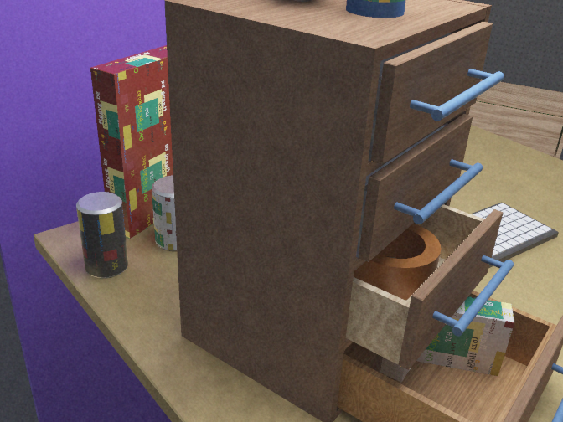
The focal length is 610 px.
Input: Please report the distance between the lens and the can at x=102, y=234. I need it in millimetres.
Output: about 904 mm
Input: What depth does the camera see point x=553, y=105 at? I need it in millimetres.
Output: about 2107 mm
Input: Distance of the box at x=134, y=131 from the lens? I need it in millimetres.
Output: about 976 mm
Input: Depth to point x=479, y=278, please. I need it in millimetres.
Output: about 763 mm
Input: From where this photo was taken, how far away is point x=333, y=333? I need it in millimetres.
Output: about 652 mm
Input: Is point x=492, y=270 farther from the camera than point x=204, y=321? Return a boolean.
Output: true
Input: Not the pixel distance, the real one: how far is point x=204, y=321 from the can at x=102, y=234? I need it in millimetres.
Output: about 226 mm
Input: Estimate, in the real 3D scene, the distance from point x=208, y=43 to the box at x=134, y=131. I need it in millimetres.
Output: about 408 mm
